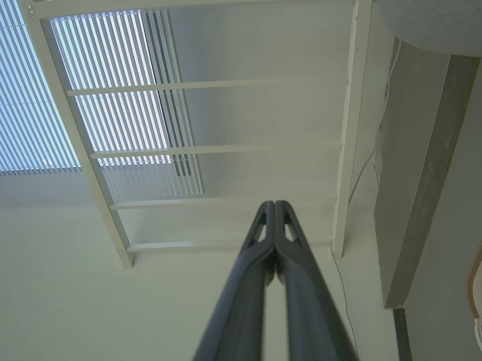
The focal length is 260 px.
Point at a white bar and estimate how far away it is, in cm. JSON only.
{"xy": [307, 79], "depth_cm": 72.5}
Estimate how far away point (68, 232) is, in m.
1.149
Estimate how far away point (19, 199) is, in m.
1.210
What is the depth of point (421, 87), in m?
0.675
